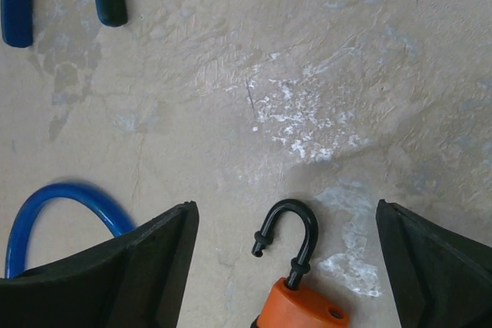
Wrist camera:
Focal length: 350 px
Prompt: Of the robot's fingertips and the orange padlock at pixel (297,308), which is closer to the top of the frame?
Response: the robot's fingertips

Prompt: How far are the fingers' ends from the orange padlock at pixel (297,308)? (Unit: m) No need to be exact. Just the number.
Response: 0.06

